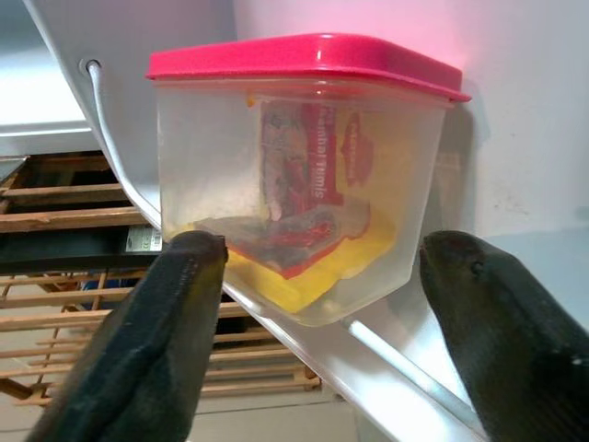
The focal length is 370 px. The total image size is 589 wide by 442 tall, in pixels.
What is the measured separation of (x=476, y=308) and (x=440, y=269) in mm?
16

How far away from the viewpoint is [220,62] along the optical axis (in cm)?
11.1

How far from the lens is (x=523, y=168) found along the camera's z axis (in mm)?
110

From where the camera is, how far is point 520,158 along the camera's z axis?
110 mm

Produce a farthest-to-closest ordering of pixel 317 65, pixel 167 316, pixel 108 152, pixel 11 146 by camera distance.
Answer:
pixel 11 146 → pixel 108 152 → pixel 317 65 → pixel 167 316

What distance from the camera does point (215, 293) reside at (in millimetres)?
90

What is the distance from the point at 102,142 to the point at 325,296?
0.493 feet

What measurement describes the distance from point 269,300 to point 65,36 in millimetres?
146

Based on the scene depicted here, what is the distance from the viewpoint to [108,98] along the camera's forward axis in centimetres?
18.6

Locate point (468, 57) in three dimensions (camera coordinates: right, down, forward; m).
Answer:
(0.053, -0.048, 0.113)

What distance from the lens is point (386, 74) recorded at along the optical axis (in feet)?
0.284

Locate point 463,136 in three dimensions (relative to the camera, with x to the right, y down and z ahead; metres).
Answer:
(0.054, -0.026, 0.121)

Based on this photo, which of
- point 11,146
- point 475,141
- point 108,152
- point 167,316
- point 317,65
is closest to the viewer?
point 167,316

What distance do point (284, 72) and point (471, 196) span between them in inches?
2.96

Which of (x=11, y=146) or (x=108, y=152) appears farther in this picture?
(x=11, y=146)

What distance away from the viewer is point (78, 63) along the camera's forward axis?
17.0 centimetres

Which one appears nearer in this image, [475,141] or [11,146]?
[475,141]

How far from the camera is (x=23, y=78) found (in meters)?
0.342

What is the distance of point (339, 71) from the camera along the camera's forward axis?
83 mm

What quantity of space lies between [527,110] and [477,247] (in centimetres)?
5.0

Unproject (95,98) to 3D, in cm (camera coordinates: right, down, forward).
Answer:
(-9.8, -5.8, 18.2)

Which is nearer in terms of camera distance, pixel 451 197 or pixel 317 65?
pixel 317 65

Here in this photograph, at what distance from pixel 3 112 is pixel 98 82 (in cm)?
19.7
